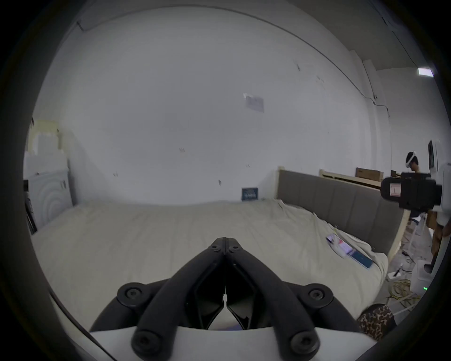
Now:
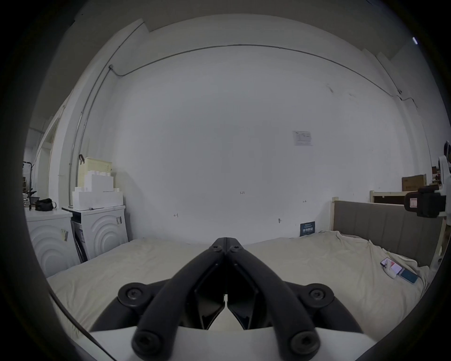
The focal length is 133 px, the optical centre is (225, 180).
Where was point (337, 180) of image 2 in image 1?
[285, 151]
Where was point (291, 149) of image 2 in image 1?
[240, 112]
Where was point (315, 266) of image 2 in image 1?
[251, 230]
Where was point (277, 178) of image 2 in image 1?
[221, 138]
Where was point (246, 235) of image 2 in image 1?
[185, 195]
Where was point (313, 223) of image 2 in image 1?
[256, 189]
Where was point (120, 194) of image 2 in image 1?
[64, 155]
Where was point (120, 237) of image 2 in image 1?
[64, 202]
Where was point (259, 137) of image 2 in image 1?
[208, 95]
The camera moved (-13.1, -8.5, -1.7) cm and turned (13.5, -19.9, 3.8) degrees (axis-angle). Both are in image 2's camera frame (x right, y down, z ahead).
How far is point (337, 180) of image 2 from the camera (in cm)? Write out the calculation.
Match in image 1: (285, 151)
Lens distortion: too large to triangulate
Depth ≈ 111.3 cm
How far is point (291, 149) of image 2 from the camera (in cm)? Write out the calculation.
Match in image 1: (240, 112)
Lens distortion: too large to triangulate
Depth ≈ 117.8 cm
